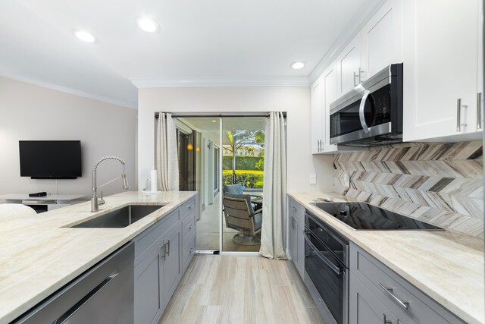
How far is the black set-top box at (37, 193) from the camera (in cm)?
364.5
